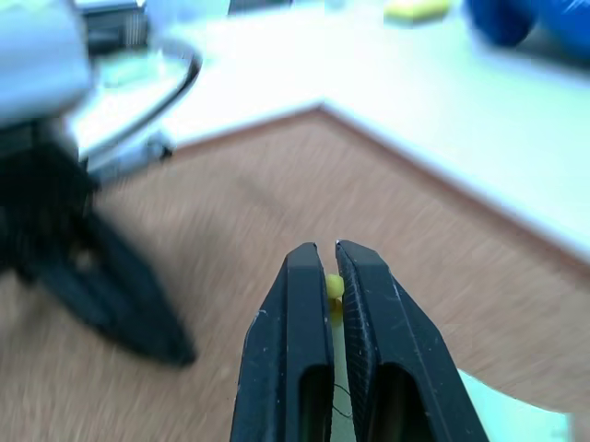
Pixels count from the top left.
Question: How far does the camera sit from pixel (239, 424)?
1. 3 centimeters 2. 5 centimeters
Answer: 2.

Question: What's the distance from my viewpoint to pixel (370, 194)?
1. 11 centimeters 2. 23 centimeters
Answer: 2.

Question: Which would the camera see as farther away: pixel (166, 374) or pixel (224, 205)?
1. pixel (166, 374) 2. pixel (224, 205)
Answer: 2.

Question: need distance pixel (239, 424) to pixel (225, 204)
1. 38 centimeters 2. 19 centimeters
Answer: 2.

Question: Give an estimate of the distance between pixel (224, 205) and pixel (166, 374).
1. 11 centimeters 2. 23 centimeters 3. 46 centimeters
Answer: 1.

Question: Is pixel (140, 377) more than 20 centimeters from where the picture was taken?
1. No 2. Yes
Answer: 1.

